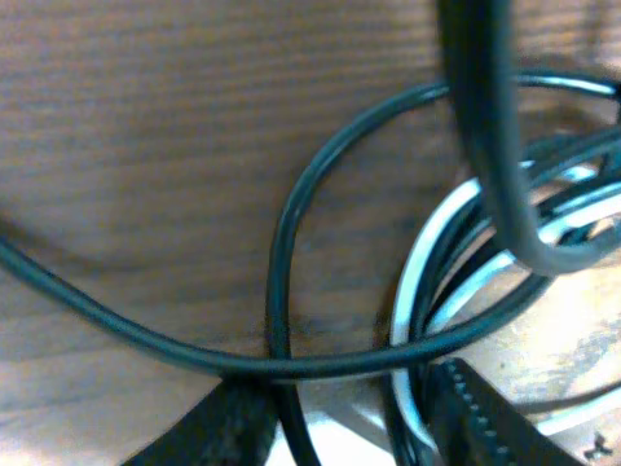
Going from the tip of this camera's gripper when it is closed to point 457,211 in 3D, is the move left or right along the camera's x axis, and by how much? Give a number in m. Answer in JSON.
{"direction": "right", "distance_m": 0.022}

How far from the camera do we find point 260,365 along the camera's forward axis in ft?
0.300

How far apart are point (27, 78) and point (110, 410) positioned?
0.072 meters

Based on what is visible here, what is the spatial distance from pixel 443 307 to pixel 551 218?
0.030 m

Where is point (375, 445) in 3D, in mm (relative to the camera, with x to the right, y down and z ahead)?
(17, 53, 104)

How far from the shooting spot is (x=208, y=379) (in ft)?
0.325

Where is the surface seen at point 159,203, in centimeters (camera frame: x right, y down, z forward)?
(-3.2, -0.6, 9.4)

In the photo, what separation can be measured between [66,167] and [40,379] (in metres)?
0.046

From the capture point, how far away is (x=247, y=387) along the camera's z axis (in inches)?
3.38

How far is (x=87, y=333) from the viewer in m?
0.096

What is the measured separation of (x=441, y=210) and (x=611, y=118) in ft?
0.174

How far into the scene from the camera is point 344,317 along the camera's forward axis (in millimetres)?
99

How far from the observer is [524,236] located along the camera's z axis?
0.278 ft

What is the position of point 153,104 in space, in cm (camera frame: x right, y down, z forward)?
(-3.2, -2.7, 9.1)

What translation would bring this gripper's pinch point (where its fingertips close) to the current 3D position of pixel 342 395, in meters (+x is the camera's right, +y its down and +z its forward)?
(-0.001, 0.006, 0.007)

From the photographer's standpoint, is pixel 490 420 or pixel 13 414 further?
pixel 13 414

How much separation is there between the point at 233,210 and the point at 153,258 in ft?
0.066

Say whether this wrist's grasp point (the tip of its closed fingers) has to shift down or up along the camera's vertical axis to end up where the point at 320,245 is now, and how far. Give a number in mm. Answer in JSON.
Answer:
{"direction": "up", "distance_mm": 31}

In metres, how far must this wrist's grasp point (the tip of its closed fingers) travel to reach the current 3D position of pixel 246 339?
0.026

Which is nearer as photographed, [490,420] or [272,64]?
[490,420]

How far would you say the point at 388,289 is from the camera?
0.324 ft

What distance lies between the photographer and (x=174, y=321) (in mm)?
97

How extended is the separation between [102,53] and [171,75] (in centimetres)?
1.4

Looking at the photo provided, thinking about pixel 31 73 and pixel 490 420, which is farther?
pixel 31 73

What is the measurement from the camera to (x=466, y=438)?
75 millimetres
